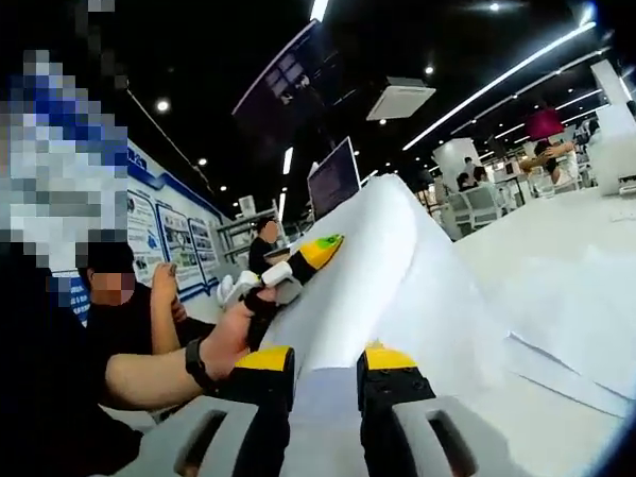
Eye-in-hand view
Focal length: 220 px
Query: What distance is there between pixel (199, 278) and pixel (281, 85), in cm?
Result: 288.8 cm
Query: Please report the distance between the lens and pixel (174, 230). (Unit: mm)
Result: 2475 mm
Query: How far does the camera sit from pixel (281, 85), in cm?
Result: 68.1 cm
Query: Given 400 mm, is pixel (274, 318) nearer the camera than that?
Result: yes
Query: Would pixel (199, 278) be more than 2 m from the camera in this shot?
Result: yes
